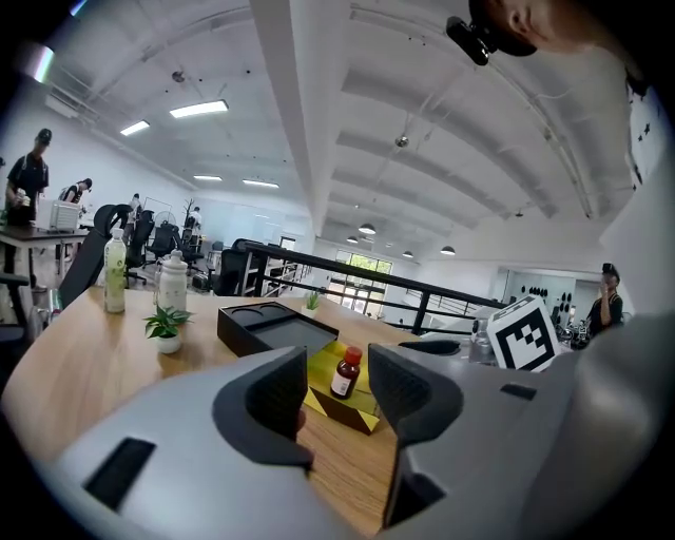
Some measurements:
**Question:** the depth at the spot at pixel column 464, row 172, in feet? Number only.
**Answer:** 8.8

**Question:** the depth at the spot at pixel column 382, row 189, in feet? Number only.
**Answer:** 14.0

**Question:** the depth at the spot at pixel column 236, row 256, in feet? Number only.
**Answer:** 4.4

**Question:** the depth at the spot at pixel column 398, row 268, in feet? Number only.
**Answer:** 19.1

